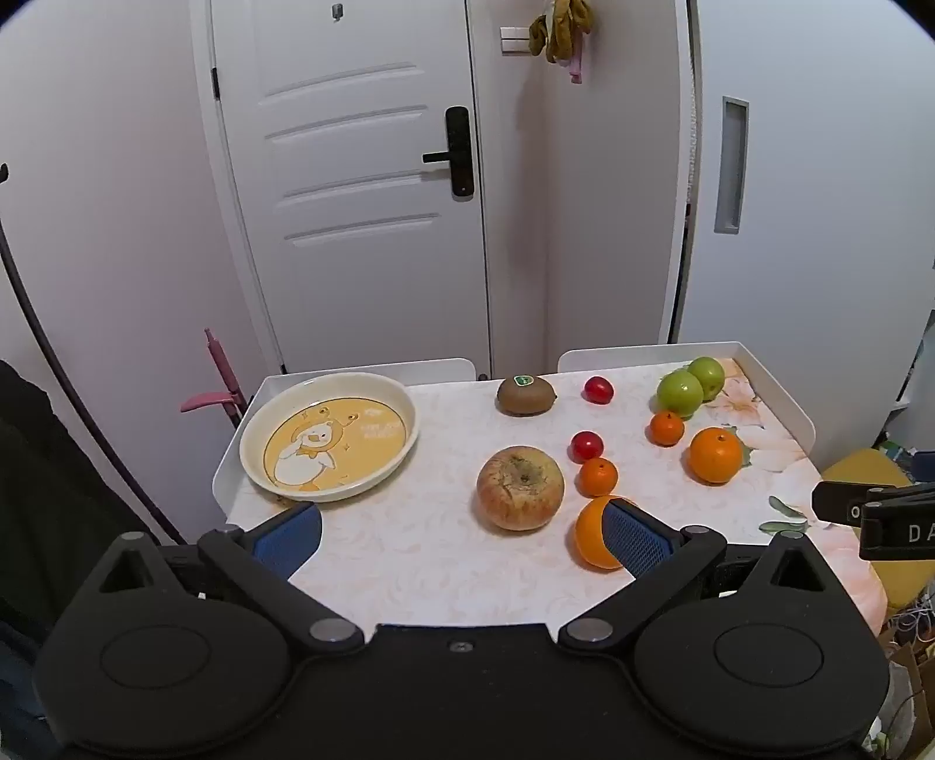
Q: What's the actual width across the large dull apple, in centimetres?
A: 6.9 centimeters
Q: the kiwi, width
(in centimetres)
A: 4.4 centimeters
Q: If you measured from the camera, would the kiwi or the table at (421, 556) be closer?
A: the table
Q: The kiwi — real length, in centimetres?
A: 6.6 centimeters
